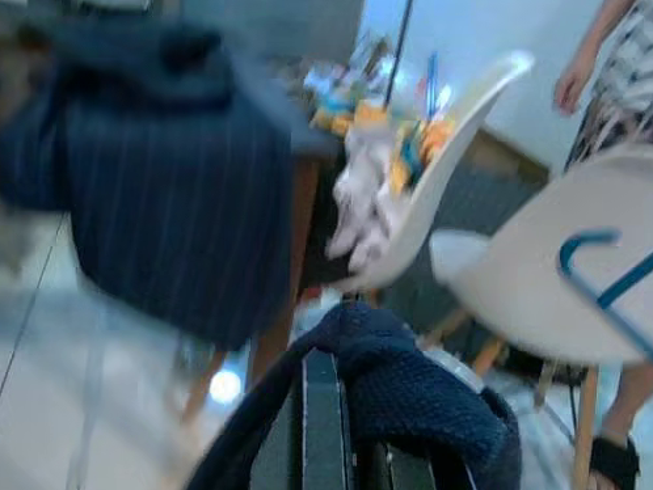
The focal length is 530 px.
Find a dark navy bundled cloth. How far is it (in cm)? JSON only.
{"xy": [140, 140], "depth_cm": 47.8}
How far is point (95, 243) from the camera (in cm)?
52.0
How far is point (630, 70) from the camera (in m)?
0.978
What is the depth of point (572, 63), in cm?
108.2
